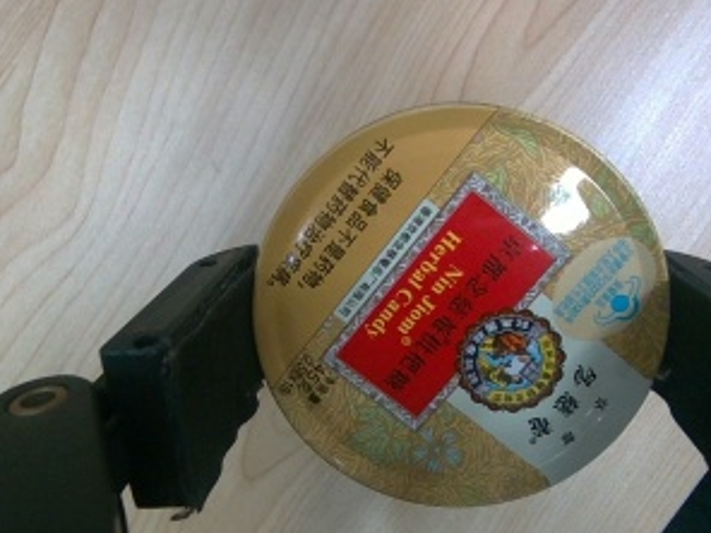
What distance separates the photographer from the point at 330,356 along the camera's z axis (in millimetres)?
88

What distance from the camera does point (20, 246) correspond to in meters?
0.18

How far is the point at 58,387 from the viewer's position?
0.07 meters

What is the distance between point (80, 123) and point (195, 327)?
134 mm

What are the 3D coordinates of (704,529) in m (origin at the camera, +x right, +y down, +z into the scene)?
(0.117, 0.088, 0.163)

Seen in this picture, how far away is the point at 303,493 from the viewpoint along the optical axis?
17.6 cm

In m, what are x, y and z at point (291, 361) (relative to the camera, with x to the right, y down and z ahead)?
(-0.010, 0.016, 0.090)

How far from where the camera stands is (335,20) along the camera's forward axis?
0.16 meters

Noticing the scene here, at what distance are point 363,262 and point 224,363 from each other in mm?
26

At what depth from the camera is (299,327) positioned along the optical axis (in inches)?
3.47

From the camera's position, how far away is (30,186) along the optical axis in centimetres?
18.0

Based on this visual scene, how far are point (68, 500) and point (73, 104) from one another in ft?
0.52

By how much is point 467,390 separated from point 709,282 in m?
0.04

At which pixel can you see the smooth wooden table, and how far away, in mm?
(75, 121), 176 mm

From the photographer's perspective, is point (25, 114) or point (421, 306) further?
point (25, 114)

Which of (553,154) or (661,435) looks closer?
(553,154)

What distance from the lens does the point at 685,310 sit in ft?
0.27

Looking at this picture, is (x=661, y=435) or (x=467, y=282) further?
(x=661, y=435)
